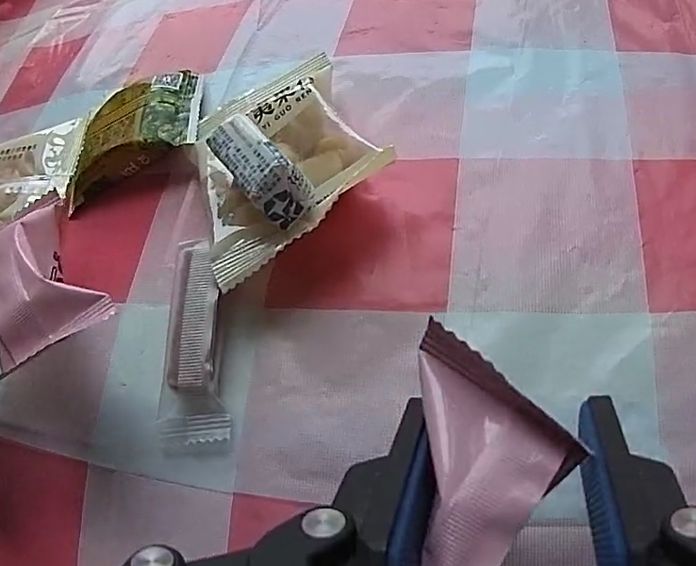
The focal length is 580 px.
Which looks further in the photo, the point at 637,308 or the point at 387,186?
the point at 387,186

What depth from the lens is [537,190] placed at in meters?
0.172

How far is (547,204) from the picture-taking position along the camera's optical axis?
168mm

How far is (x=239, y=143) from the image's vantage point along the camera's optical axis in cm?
16.1

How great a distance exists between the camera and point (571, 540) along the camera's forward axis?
4.86 inches

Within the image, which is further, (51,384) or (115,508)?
(51,384)

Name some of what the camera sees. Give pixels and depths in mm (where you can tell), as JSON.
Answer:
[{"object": "clear narrow wrapper", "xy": [193, 330]}, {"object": "pink snack packet", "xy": [484, 491], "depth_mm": 98}]

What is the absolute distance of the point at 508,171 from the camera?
0.178m

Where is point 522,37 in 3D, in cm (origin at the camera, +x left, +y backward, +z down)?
(-6.5, -20.6, -9.7)

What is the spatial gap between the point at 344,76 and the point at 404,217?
0.075 metres

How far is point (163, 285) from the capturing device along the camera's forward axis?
19.4 centimetres

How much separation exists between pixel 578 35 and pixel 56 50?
0.299 m

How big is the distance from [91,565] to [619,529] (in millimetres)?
157

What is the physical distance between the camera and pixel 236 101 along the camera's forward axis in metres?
0.210

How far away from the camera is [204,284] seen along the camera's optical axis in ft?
0.568

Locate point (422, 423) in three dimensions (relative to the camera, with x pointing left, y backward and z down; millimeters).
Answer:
(-14, -112, 28)

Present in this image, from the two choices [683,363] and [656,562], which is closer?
[656,562]

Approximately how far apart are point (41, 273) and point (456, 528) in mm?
137
